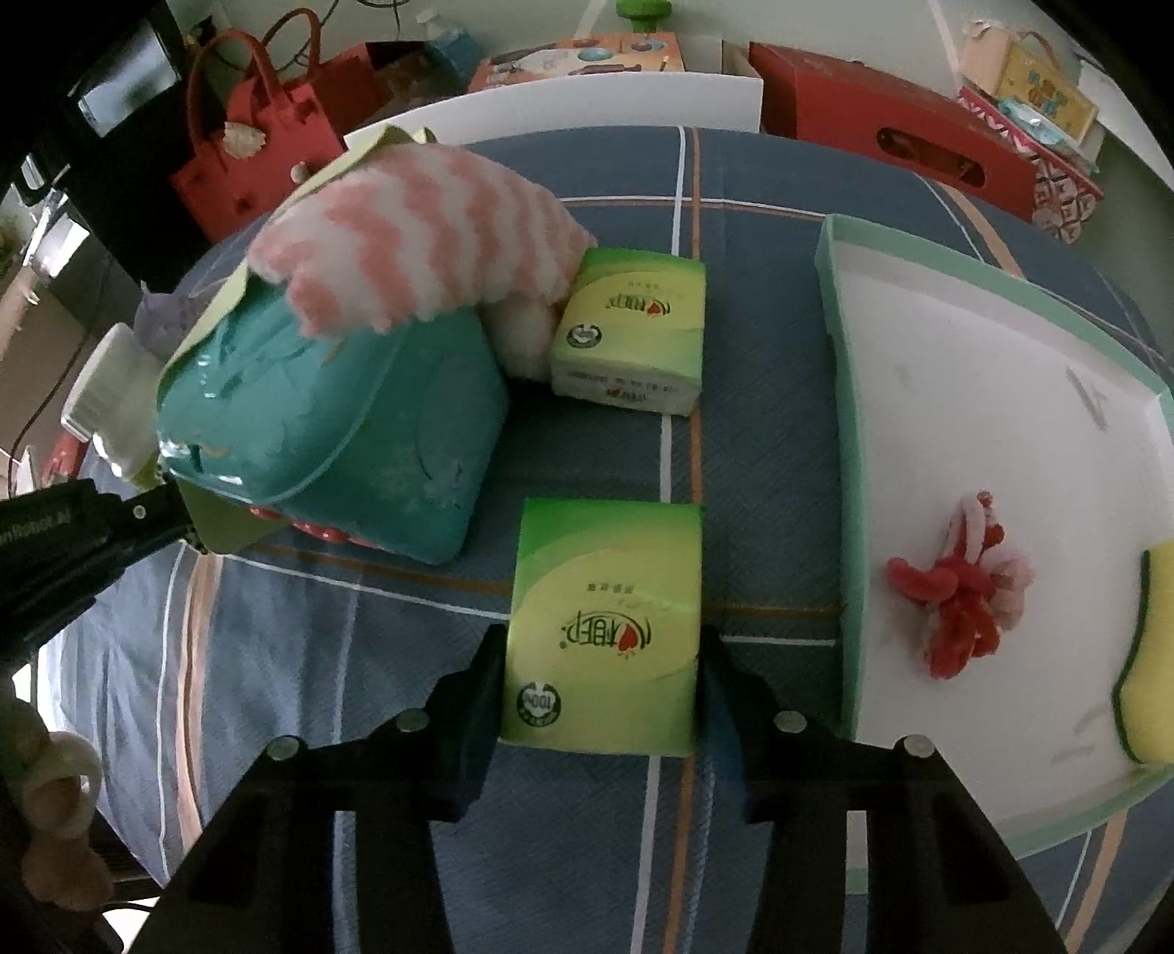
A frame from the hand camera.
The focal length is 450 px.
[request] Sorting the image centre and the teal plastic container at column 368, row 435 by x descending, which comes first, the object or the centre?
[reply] the centre
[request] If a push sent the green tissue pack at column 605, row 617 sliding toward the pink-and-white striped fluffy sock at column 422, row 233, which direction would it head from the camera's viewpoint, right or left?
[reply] left
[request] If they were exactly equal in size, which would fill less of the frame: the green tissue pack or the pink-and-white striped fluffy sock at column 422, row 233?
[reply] the green tissue pack
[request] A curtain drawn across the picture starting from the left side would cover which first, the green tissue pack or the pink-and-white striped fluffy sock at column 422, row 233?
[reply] the pink-and-white striped fluffy sock
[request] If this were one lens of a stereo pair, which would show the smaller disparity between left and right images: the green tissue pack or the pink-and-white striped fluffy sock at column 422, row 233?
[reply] the green tissue pack
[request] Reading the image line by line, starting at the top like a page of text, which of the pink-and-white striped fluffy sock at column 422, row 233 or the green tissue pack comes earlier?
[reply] the pink-and-white striped fluffy sock
